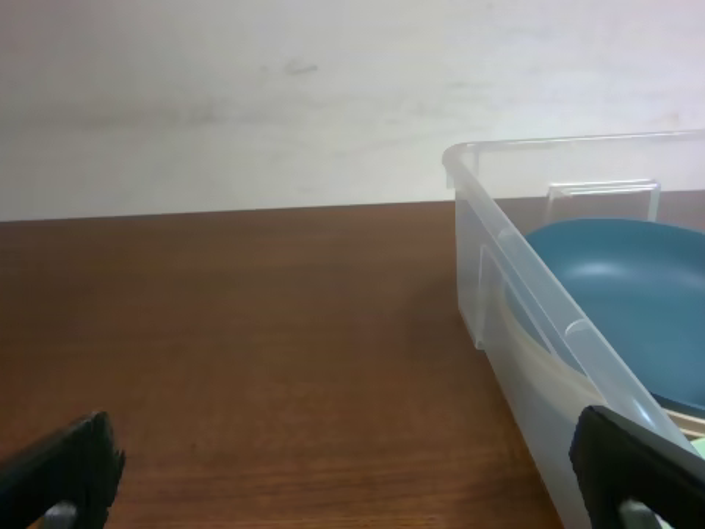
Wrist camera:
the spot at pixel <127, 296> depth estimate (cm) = 46.4
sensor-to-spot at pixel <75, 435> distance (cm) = 8.1
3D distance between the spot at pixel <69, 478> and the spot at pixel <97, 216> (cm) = 63.4
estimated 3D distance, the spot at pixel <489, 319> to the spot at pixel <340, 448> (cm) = 13.7
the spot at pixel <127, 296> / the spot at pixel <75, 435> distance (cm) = 42.0
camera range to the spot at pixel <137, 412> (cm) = 33.1
